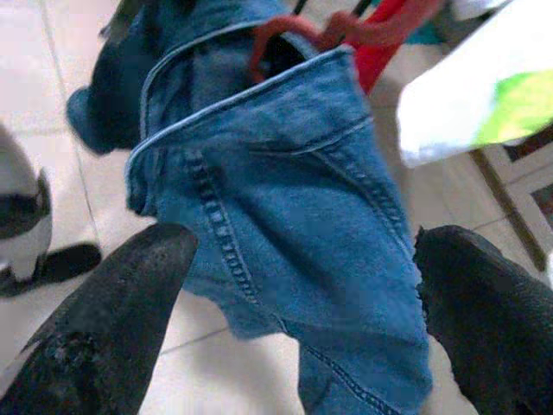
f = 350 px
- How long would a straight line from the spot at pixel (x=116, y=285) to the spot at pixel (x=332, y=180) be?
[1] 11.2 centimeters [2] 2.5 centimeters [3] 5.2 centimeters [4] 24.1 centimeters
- [1]
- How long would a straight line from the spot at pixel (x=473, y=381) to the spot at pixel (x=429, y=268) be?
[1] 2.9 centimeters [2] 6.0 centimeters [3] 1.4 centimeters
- [1]
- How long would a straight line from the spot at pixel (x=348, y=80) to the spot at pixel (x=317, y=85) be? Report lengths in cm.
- 1.3 centimeters
